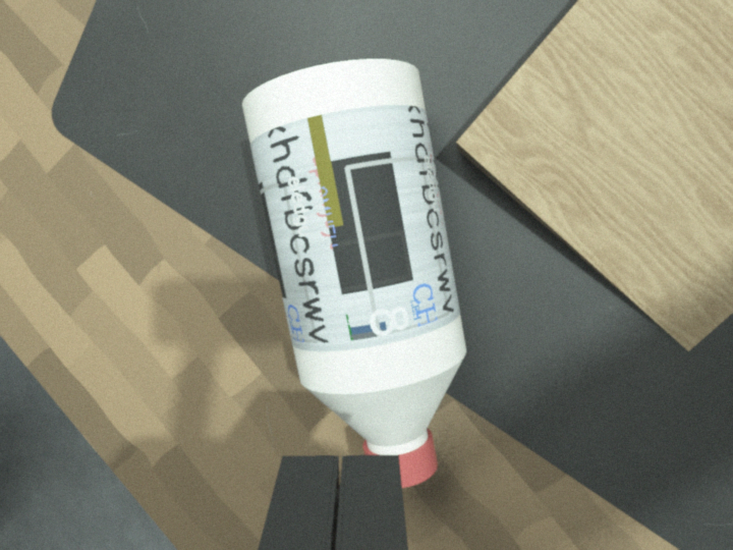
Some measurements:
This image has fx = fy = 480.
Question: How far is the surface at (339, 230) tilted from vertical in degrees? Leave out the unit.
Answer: 89

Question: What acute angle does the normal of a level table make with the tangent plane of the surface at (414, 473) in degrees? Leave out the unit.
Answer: 61

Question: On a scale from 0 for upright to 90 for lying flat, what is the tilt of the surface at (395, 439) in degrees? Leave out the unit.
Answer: 54

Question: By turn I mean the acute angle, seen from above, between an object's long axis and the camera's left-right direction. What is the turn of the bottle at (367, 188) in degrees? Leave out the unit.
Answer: 79

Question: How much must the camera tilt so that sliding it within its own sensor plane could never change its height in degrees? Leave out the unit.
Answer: 13

